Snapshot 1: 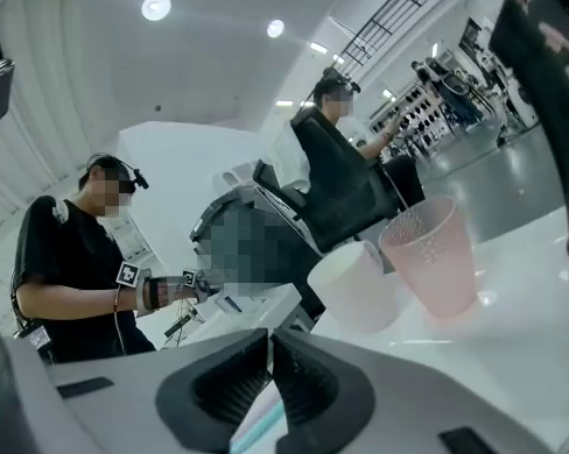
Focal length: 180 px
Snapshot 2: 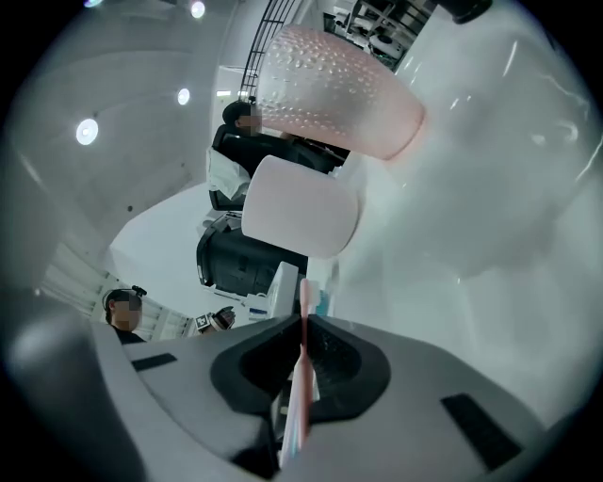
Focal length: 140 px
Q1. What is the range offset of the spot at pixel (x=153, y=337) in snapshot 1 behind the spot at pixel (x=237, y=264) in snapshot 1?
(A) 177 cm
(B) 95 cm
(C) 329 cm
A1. (A) 177 cm

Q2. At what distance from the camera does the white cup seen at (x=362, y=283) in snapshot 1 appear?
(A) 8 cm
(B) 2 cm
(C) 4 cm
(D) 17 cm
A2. (D) 17 cm

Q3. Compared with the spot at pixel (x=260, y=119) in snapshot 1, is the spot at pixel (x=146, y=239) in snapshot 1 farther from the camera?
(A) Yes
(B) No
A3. (B) No

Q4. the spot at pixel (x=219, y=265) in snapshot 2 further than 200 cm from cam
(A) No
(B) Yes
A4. (A) No

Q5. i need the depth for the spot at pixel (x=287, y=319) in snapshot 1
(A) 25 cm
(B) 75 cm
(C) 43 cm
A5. (C) 43 cm

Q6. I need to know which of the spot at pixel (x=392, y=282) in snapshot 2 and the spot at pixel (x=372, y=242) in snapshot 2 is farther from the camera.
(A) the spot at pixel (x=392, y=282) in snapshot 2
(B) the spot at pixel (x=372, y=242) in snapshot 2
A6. (B) the spot at pixel (x=372, y=242) in snapshot 2

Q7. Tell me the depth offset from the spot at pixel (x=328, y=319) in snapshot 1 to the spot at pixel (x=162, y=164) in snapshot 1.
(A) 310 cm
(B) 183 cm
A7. (B) 183 cm

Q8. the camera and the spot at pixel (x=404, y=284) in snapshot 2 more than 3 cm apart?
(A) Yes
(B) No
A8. (A) Yes

